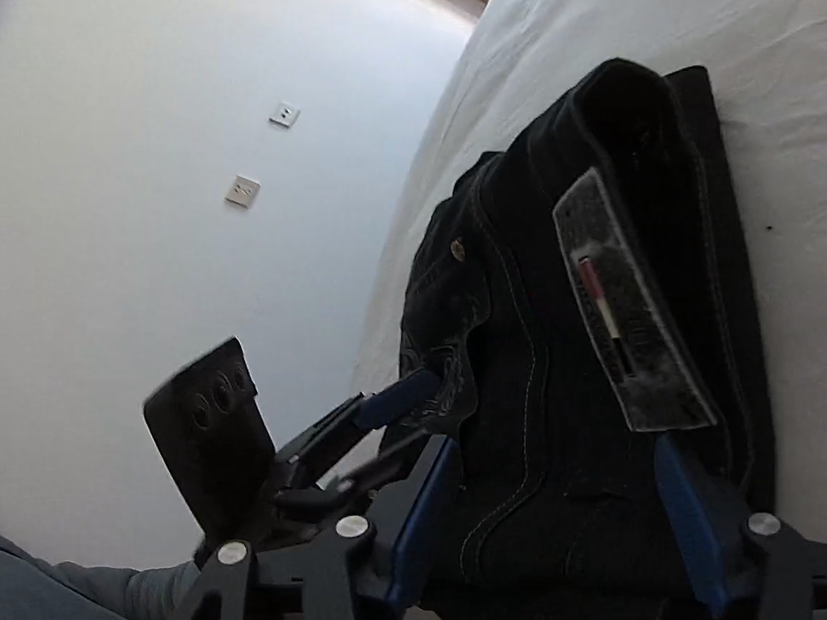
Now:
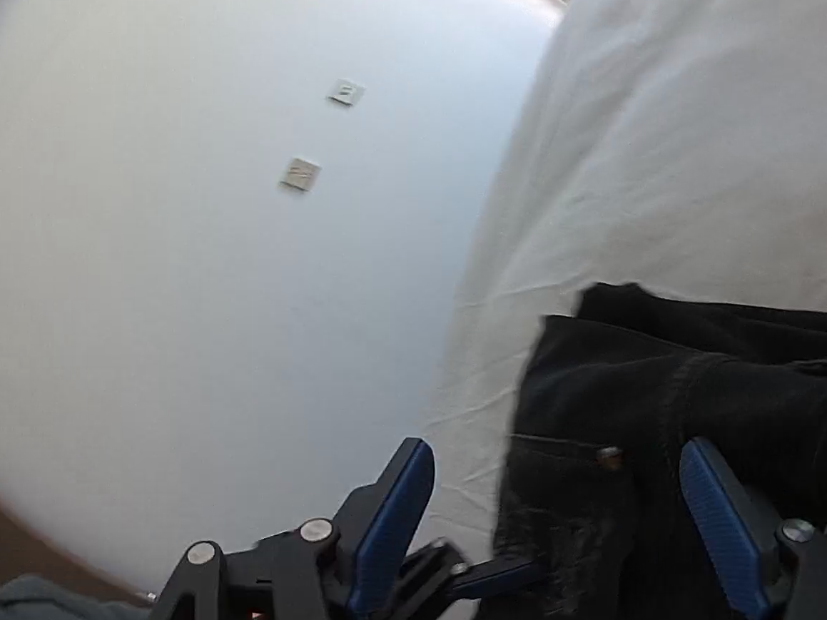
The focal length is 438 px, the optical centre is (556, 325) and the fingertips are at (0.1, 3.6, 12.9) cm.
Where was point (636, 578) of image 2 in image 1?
[485, 340]
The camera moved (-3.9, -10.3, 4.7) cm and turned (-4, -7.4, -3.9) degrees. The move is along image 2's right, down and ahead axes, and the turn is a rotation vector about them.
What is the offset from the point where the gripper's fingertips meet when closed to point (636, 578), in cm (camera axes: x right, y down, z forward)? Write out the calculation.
In image 1: (485, 340)
Lens distortion: too large to triangulate
Estimated depth ≈ 14.6 cm
Right of the camera ≈ 3.1 cm
Down from the camera ≈ 9.7 cm
From the fingertips = (right, down, depth) - fingertips = (3.1, 9.7, 14.6) - (0.1, 3.6, 12.9) = (3.0, 6.1, 1.7) cm
If I closed now, would that point be between the fingertips? no
